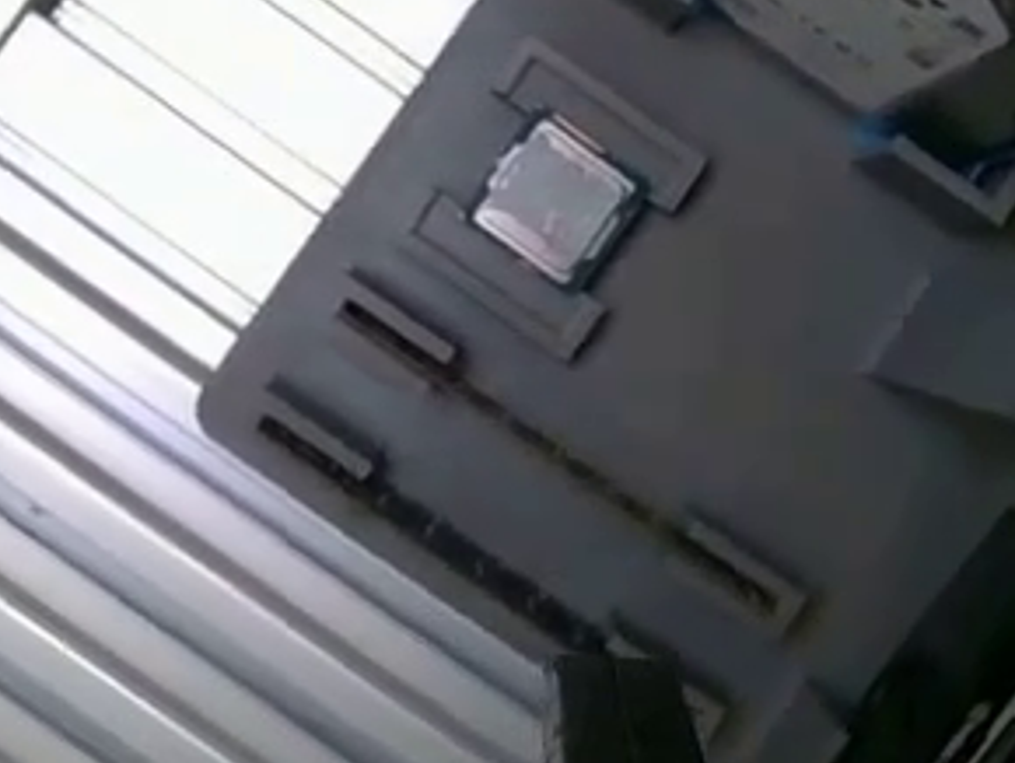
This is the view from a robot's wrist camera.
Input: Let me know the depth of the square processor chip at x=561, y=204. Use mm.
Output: 359 mm
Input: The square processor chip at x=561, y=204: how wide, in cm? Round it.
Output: 3 cm
